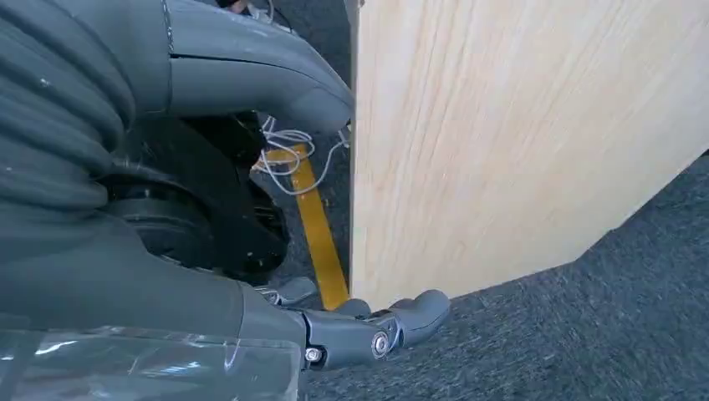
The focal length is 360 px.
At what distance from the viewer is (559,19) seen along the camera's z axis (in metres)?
0.286

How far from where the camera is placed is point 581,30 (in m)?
0.302

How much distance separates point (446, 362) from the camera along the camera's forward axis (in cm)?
73.9

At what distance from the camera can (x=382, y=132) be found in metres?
0.331

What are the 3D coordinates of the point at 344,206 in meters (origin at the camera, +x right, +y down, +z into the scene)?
(-0.030, 0.010, 0.989)

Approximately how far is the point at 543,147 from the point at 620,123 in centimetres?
10.3

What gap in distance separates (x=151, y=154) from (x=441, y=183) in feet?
0.979

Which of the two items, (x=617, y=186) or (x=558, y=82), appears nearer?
(x=558, y=82)

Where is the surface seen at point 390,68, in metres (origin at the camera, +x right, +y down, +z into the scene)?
(0.027, -0.104, 0.279)

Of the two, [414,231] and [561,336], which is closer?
[414,231]

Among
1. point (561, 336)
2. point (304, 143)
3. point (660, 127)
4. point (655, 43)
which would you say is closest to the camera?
point (655, 43)

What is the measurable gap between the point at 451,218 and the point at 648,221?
849mm

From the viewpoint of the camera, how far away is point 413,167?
0.387m

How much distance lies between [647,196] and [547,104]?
1.526 ft

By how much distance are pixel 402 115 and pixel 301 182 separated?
723 mm

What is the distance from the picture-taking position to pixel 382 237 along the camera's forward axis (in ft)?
1.618

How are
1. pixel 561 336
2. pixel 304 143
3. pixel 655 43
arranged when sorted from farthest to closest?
1. pixel 304 143
2. pixel 561 336
3. pixel 655 43

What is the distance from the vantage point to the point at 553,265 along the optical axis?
86.2 cm

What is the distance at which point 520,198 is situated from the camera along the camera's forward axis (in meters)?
0.517

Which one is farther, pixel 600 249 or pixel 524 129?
pixel 600 249

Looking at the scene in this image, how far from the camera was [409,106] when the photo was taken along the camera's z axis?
0.316 metres

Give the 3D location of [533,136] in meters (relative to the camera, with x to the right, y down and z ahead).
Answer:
(0.199, -0.075, 0.404)

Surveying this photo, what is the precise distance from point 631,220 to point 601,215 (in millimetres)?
441
